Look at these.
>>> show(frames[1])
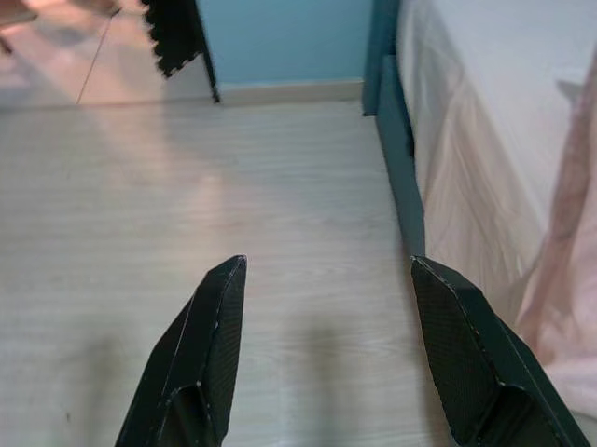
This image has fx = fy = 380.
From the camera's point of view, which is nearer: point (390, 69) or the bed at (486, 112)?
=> bed at (486, 112)
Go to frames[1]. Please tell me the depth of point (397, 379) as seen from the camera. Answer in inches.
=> 29.8
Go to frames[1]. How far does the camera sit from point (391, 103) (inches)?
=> 33.0
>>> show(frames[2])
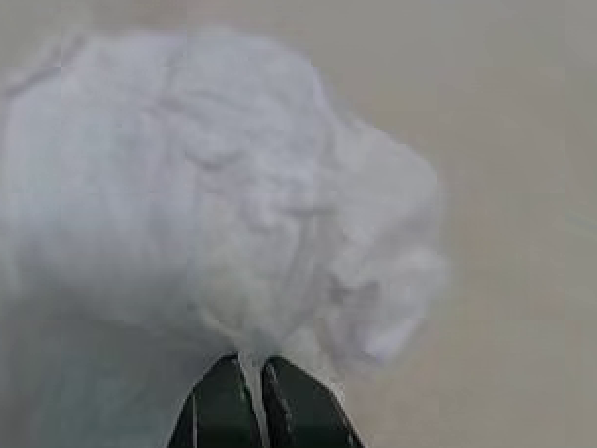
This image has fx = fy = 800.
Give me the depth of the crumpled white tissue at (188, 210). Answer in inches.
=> 4.3
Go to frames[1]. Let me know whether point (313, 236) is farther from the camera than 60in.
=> no
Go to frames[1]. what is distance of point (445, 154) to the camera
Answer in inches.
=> 20.5
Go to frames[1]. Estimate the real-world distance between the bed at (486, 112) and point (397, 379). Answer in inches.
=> 21.4
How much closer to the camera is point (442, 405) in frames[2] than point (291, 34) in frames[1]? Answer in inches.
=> 32.1
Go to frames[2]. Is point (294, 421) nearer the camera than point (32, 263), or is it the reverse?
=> point (294, 421)
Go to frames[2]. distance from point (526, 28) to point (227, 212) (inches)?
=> 4.0
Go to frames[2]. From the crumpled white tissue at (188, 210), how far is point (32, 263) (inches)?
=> 0.9
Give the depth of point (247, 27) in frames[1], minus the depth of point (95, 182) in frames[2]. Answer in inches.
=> 32.0
